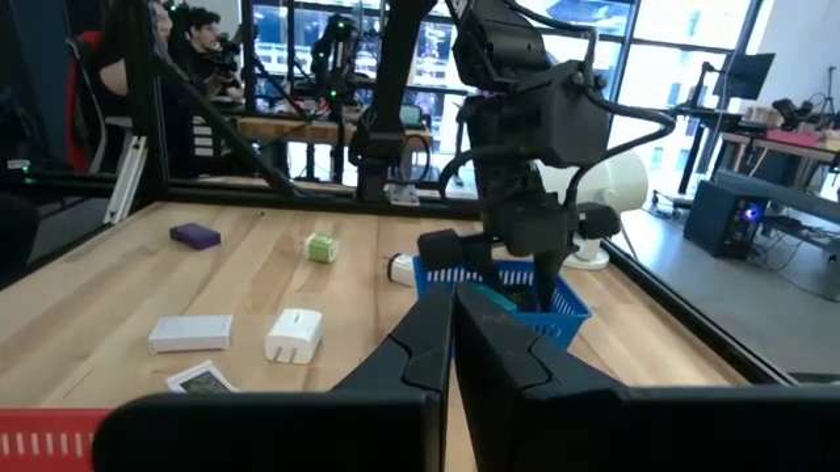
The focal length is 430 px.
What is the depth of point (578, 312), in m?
0.399
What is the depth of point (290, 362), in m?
0.368
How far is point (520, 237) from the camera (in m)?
0.345
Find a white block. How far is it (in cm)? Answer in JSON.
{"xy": [293, 338], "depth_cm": 35.9}
